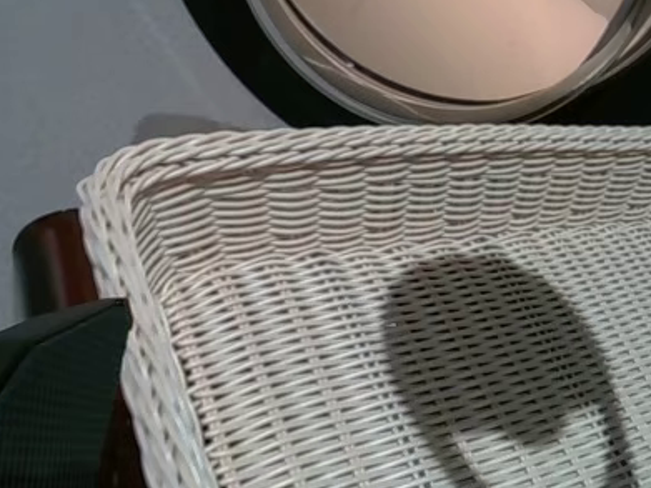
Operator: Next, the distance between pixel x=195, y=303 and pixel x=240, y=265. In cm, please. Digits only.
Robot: 2.9
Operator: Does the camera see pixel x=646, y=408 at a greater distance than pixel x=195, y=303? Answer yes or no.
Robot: yes
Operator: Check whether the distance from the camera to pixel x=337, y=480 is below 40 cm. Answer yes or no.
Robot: yes
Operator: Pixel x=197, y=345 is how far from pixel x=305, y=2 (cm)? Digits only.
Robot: 23.3
